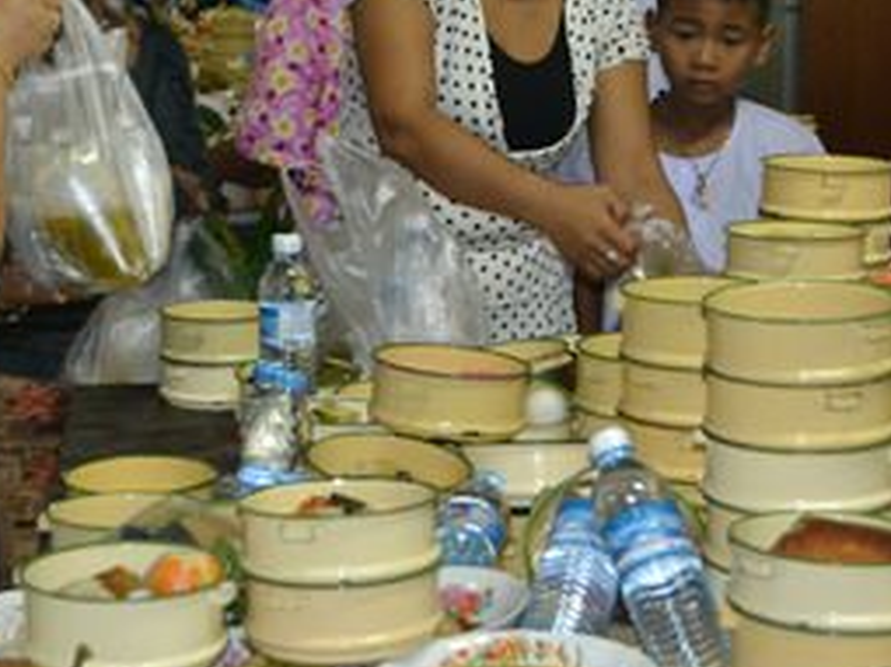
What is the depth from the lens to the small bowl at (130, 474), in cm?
180.7
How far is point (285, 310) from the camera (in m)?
2.051
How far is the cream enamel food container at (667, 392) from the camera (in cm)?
167.6
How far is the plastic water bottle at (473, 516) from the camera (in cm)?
162.1
